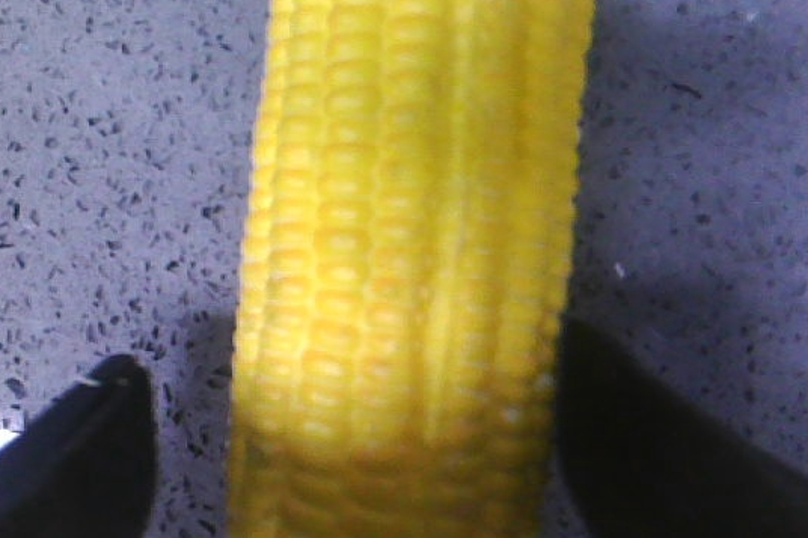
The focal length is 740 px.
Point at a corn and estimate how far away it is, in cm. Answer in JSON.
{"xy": [406, 252], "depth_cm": 9.8}
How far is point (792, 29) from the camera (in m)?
0.148
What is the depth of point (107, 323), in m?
0.142
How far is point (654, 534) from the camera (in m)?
0.090
